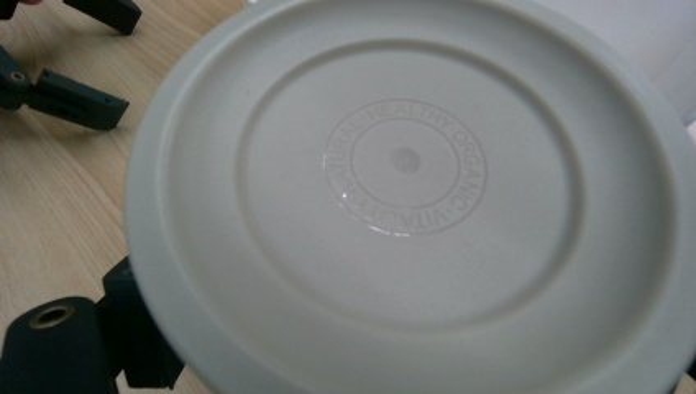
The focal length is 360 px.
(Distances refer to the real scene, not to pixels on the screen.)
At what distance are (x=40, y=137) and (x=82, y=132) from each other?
2.3 centimetres

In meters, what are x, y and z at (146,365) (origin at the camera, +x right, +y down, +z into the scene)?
(-0.036, 0.030, 0.063)

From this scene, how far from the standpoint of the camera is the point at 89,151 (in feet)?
0.66

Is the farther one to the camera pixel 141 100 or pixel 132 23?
pixel 132 23

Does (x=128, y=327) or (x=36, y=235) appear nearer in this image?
(x=128, y=327)

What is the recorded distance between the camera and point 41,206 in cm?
18.3

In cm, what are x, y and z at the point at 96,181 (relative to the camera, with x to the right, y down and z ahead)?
(-13.6, -0.8, 19.2)

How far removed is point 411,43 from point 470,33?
0.052 ft

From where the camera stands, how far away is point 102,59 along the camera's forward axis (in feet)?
0.81

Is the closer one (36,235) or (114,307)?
(114,307)

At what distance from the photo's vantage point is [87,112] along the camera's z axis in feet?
0.63

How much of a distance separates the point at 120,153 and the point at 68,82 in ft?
0.14

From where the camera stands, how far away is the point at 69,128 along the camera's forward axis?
0.21m

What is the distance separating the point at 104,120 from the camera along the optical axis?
199 millimetres

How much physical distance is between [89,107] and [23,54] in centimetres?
11.3

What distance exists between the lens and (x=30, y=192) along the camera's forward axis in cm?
18.6

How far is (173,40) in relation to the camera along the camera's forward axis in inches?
10.25

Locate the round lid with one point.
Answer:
(406, 197)
